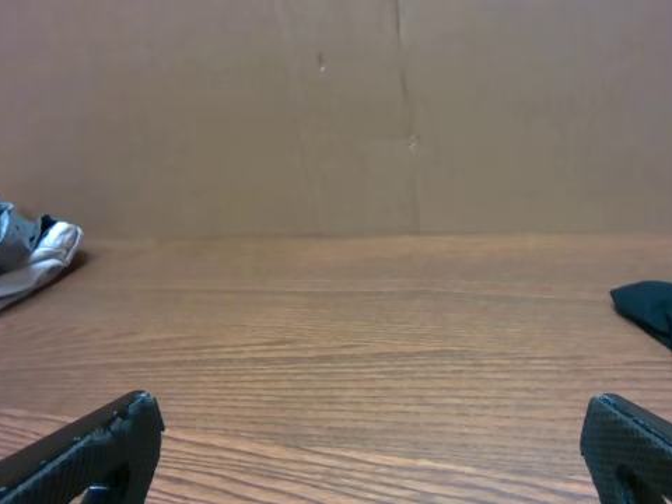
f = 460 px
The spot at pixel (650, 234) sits 21.0 in from the camera.
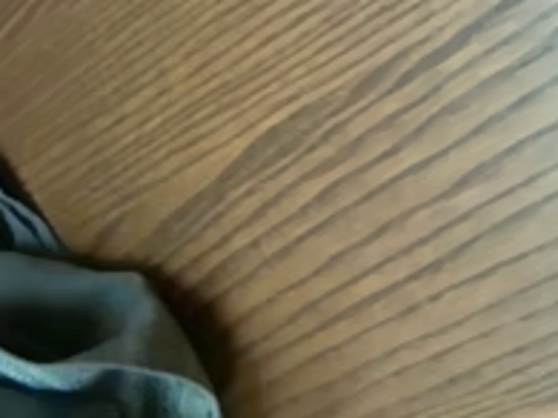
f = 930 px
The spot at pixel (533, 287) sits 11.2 in from the camera.
